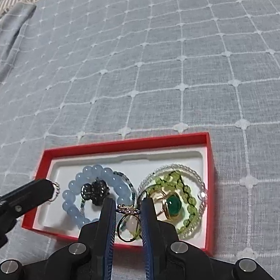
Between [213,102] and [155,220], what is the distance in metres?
0.208

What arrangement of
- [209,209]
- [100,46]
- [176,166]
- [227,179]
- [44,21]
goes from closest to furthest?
[209,209] < [176,166] < [227,179] < [100,46] < [44,21]

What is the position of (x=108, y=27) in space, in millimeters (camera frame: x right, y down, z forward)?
(-82, -300, 542)

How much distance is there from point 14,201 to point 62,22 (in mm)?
751

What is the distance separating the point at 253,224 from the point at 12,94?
62.5 cm

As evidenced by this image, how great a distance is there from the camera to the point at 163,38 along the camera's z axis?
1.333ft

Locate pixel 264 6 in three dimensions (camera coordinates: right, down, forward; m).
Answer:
(0.267, -0.286, 0.359)

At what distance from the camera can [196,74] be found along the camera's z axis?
30.8cm

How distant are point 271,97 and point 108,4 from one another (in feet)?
1.955

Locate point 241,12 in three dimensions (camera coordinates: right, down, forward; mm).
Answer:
(214, -268, 378)

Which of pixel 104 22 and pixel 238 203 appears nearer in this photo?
pixel 238 203

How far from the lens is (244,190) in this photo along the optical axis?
0.627 feet

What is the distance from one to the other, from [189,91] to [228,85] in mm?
55

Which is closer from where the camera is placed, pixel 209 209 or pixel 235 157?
pixel 209 209

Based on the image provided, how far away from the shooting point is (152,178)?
0.634 feet

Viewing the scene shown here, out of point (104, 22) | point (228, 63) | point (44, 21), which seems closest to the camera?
point (228, 63)

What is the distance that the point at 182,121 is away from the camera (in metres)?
0.266

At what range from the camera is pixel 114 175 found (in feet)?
0.667

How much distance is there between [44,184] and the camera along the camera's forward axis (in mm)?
172

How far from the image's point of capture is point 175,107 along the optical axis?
0.284 metres

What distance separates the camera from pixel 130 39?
17.71 inches

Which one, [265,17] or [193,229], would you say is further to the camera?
[265,17]

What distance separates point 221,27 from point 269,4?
146 mm
